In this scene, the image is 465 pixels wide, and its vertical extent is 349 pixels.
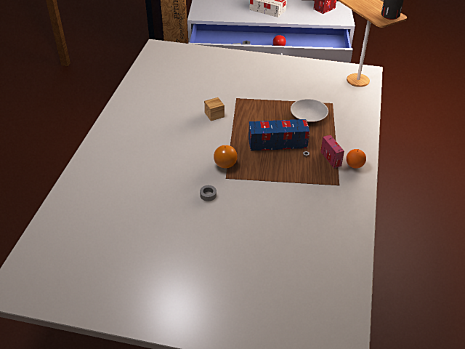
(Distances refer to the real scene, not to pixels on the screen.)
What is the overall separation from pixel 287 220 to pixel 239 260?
210 millimetres

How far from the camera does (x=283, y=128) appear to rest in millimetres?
1883

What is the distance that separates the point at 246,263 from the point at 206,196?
27.1 cm

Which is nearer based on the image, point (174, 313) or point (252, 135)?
point (174, 313)

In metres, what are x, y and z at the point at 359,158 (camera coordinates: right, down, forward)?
(0.410, -0.053, 1.812)

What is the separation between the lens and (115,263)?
1561mm

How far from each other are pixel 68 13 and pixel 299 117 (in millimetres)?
2491

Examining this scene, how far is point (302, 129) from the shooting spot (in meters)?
1.881

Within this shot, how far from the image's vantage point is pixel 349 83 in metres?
2.211

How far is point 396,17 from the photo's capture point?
194.2 centimetres

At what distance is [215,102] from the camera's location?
6.635 feet

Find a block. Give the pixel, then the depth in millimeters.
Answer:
[214,109], 2005 millimeters

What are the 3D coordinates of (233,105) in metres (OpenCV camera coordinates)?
(0.004, -0.258, 2.103)

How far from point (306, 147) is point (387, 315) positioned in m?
0.753

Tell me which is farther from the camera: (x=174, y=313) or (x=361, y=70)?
(x=361, y=70)

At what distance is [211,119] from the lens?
6.661 feet

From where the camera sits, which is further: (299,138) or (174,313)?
(299,138)

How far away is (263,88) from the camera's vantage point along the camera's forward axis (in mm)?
2188
